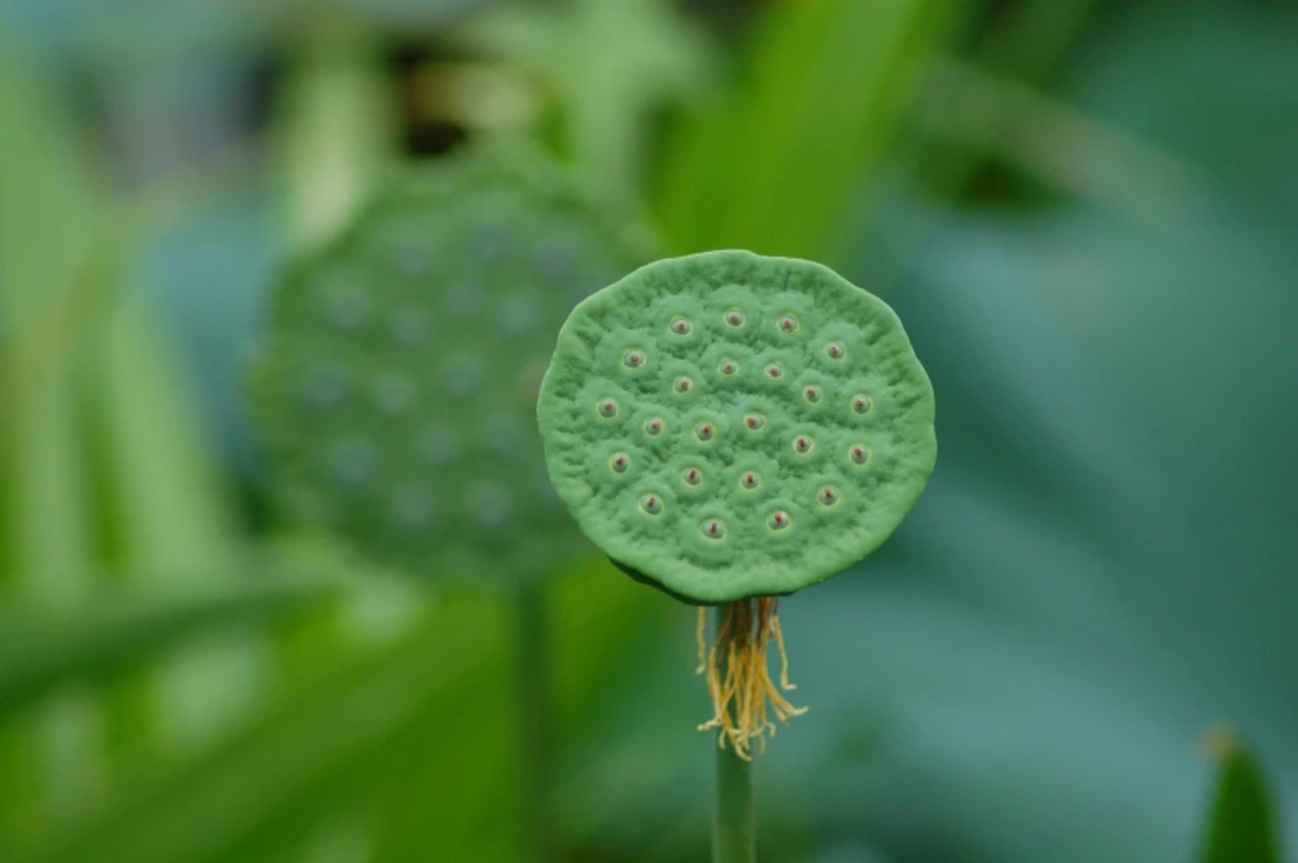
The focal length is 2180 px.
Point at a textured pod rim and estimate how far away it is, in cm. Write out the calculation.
Pixel: (663, 552)
Edge pixels: (540, 426), (934, 449)
Size in the image = √((934 - 540)² + (449 - 426)²) = 395 px
Real size ≈ 9.5 cm
Depth = focal length × real size / size in the image = 2180 × 9.5 / 395 = 52.4 cm
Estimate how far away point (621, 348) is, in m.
0.528
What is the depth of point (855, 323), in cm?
53.5
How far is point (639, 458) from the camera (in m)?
0.529
